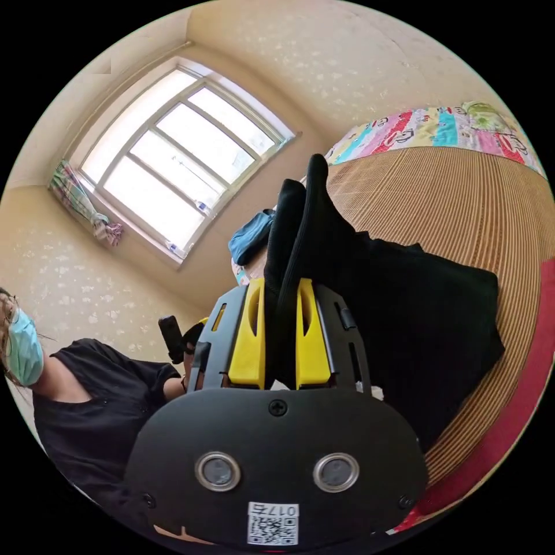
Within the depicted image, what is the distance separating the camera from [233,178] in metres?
1.639

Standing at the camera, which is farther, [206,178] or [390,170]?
[206,178]

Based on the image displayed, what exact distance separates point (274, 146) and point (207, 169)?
0.861 m

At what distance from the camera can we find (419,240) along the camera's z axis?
0.933ft

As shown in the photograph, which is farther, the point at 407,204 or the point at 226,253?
the point at 226,253

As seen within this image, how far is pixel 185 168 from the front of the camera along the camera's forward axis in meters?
1.411

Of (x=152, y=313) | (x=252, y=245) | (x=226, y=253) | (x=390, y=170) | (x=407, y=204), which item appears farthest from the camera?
(x=226, y=253)

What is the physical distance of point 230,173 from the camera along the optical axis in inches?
63.21

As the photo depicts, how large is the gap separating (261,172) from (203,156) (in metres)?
0.736

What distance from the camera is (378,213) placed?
0.420 metres

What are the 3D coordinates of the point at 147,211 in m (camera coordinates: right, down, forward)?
(-1.493, -0.815, 1.420)

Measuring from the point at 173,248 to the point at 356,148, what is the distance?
1.989 m

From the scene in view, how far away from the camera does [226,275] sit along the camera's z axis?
1.844 meters

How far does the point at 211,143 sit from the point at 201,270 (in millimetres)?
1531

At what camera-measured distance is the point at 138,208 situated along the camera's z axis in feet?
4.473

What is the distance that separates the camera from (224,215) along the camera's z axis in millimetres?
1593

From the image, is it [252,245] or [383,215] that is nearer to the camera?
[383,215]

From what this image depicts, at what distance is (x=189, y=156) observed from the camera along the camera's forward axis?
136.2 cm

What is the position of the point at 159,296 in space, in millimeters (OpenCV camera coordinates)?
(-1239, 151, 1467)

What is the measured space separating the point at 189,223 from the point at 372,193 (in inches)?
71.05

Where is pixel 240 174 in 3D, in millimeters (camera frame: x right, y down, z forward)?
(-420, -1271, 1643)

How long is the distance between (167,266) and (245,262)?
1.205m

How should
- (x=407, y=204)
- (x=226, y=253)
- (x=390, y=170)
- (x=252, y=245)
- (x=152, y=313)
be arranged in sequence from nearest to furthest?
(x=407, y=204), (x=390, y=170), (x=252, y=245), (x=152, y=313), (x=226, y=253)
